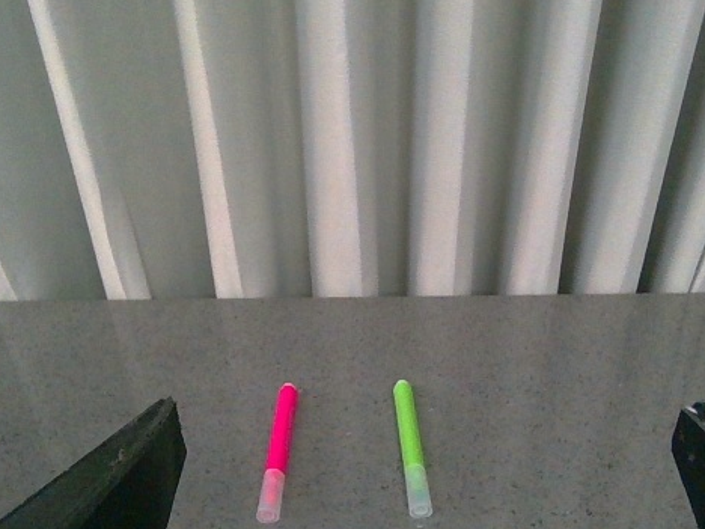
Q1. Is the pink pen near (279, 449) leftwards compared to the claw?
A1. Yes.

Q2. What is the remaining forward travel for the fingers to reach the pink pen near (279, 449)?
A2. Approx. 25.3 cm.

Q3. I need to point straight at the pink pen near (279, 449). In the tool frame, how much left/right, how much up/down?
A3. 7.6 cm to the left / 26.4 cm down.

